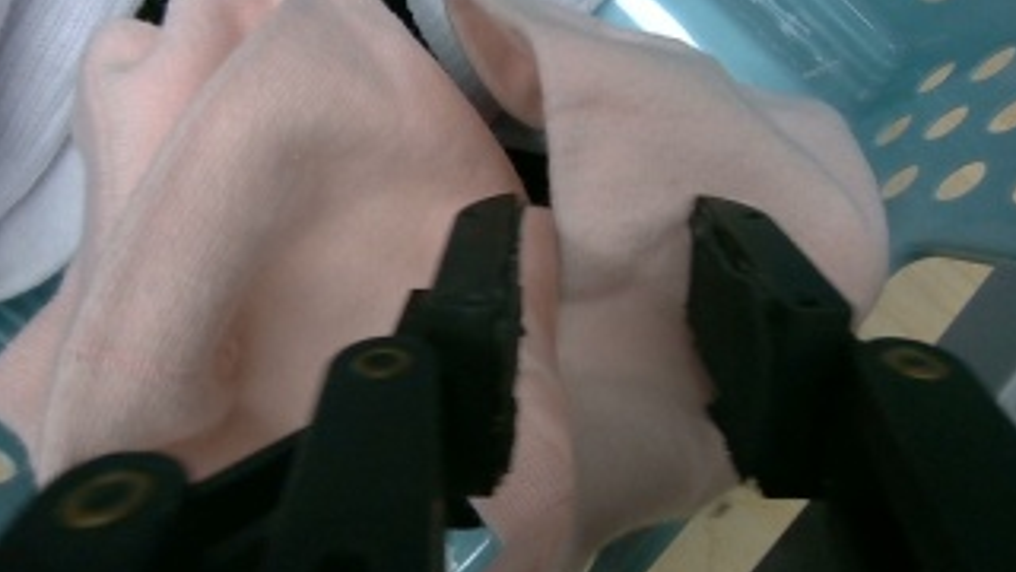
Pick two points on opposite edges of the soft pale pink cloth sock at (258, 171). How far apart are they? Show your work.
Real size ≈ 8.7 cm
Edge pixels: (13, 427), (398, 27)
Apparent size = √((398 - 13)² + (427 - 27)²) = 555 px
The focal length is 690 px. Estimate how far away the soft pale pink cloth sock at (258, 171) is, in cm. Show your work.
Depth = focal length × real size / apparent size = 690 × 8.7 / 555 = 10.8 cm
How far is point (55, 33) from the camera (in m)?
0.120
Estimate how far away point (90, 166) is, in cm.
10.4
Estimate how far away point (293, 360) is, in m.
0.121
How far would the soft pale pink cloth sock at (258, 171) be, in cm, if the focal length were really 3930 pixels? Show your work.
Depth = focal length × real size / apparent size = 3930 × 8.7 / 555 = 61.6 cm
